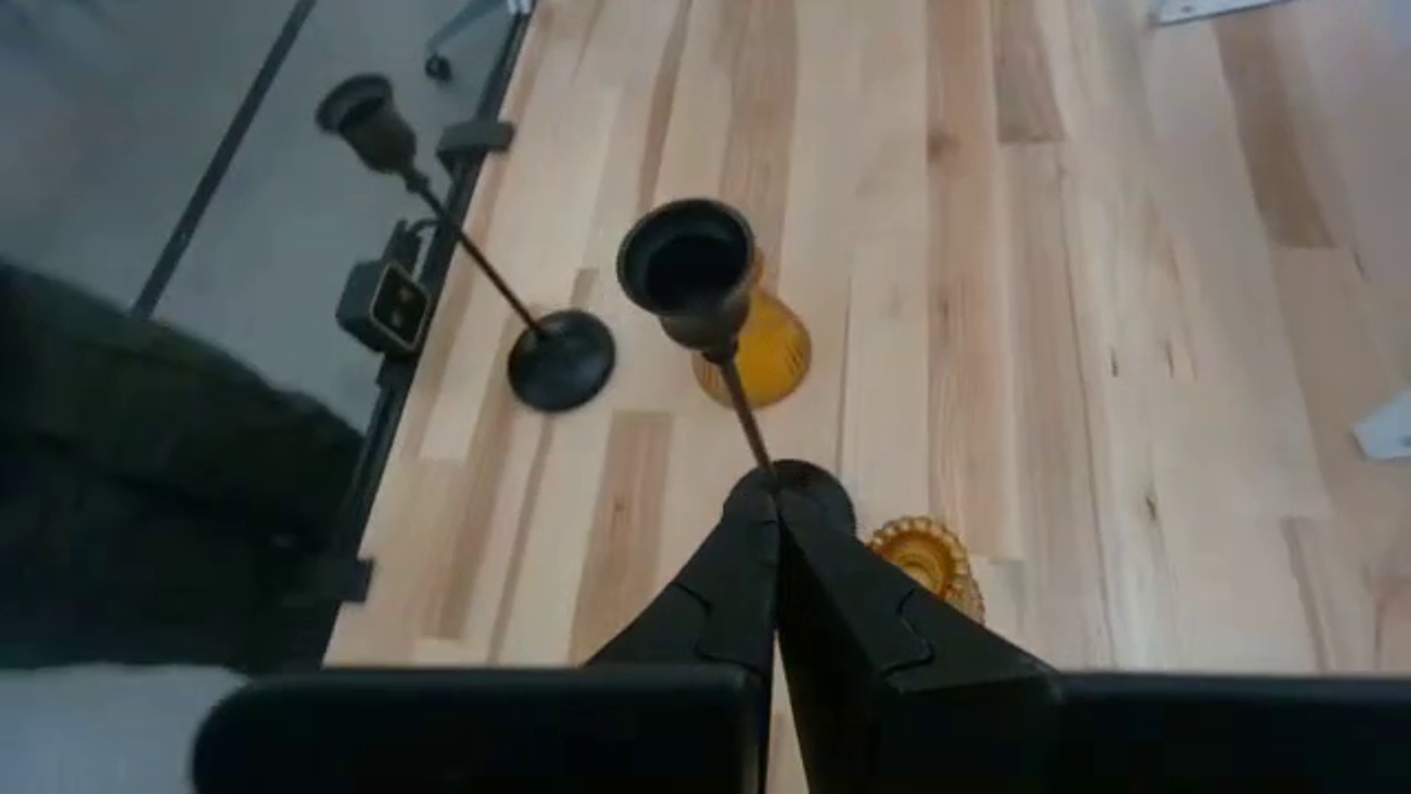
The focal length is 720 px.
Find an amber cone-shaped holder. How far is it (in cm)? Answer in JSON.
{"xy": [913, 541], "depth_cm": 27.5}
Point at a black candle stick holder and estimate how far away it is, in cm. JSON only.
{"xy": [565, 349], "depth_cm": 43.0}
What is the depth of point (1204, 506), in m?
0.333
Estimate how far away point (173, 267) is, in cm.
186.8
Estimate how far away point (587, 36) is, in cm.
57.9
